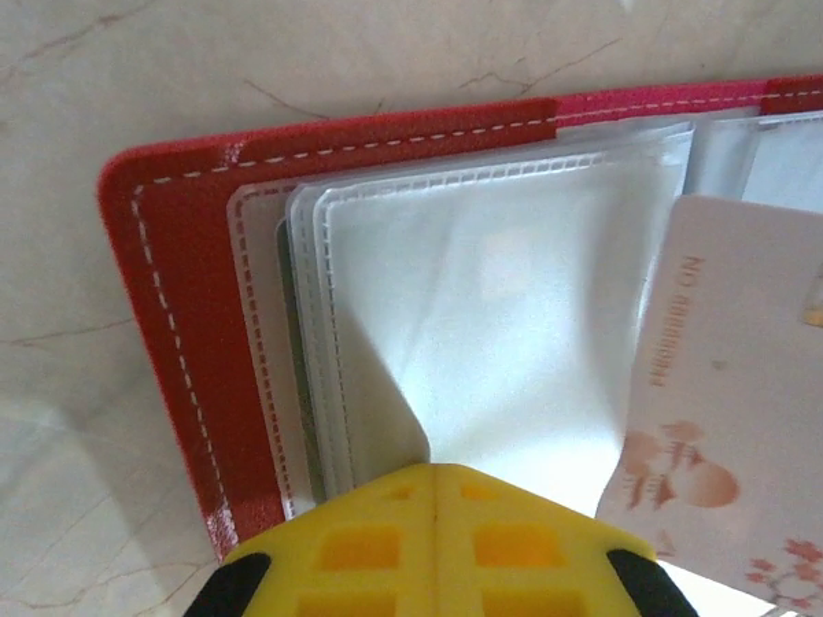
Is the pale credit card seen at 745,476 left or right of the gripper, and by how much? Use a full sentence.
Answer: To be in line with the pale credit card seen at 745,476, the fingertips should slide 5.6 cm to the right.
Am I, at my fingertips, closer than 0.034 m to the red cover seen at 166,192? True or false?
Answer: False
